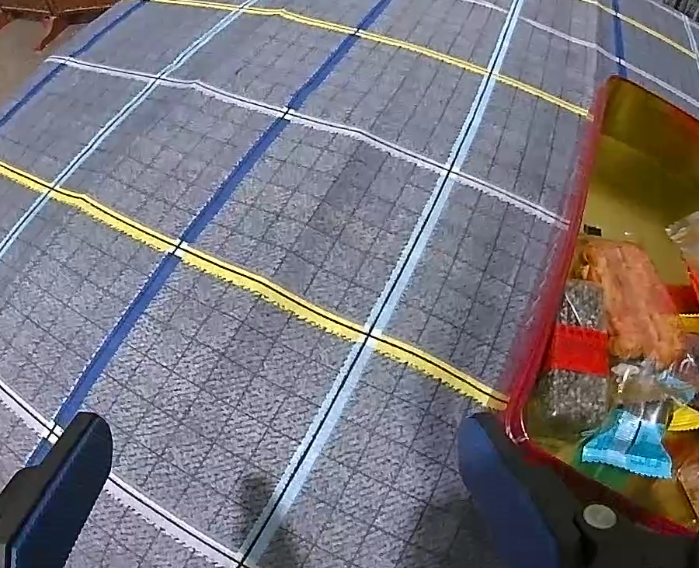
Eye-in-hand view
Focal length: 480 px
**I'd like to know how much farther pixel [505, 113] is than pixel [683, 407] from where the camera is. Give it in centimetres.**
approximately 11.1 centimeters

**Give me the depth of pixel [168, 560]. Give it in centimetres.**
approximately 15.5 centimeters

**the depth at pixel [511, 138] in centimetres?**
approximately 27.3 centimeters

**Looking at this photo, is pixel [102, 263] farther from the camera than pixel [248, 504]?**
yes

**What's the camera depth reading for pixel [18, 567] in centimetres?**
approximately 5.4 centimeters

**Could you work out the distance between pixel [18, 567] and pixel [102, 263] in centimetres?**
approximately 19.0 centimeters

